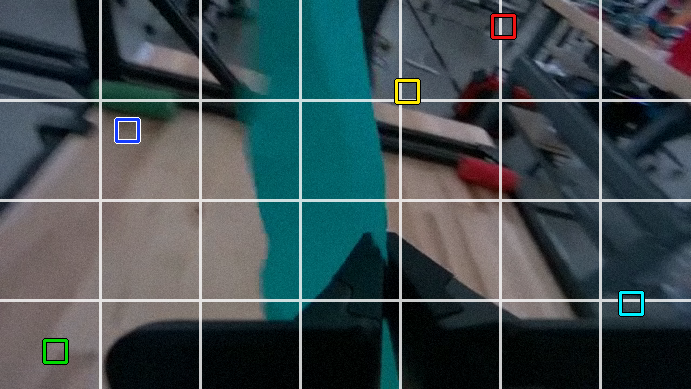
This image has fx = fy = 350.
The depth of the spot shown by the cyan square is 1451 mm.
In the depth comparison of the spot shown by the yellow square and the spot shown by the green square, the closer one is the spot shown by the green square.
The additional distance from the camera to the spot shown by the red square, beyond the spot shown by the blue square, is 4220 mm.
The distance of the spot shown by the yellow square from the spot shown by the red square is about 2972 mm.
